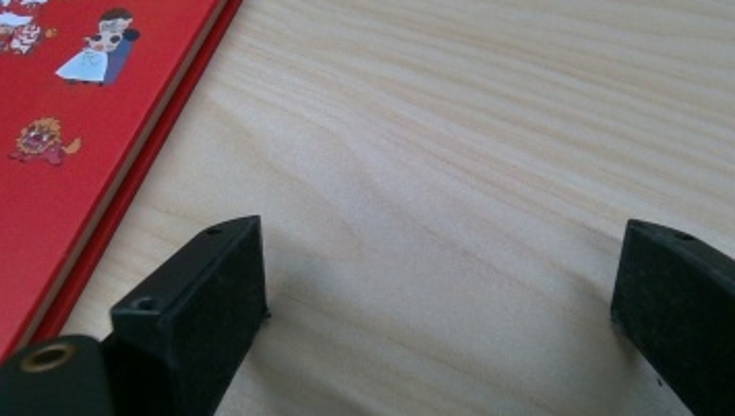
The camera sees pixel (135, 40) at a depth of 5.2 inches.
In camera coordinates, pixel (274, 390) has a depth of 3.7 inches.
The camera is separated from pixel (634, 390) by 3.5 inches.
